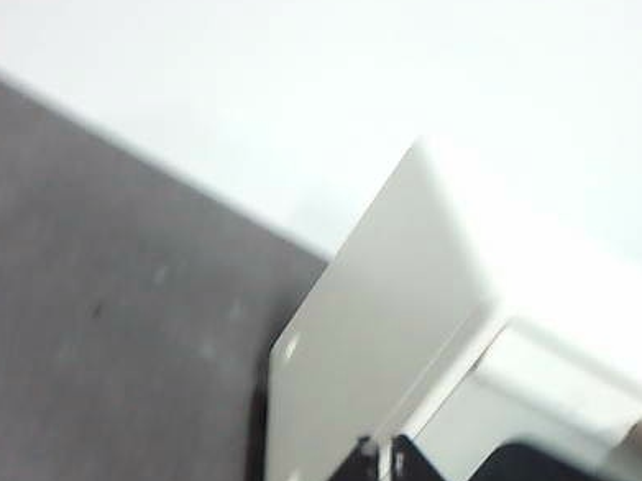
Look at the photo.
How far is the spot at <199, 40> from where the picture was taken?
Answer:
Approx. 69.3 cm
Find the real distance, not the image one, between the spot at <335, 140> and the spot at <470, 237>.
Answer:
Approx. 42.8 cm
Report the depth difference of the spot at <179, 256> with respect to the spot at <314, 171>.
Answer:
Approx. -13.2 cm
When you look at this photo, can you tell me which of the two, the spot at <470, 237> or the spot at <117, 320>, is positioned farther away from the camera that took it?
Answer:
The spot at <117, 320>
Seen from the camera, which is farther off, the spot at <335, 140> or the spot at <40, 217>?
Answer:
The spot at <335, 140>
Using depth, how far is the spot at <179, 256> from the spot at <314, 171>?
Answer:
Approx. 18.9 cm
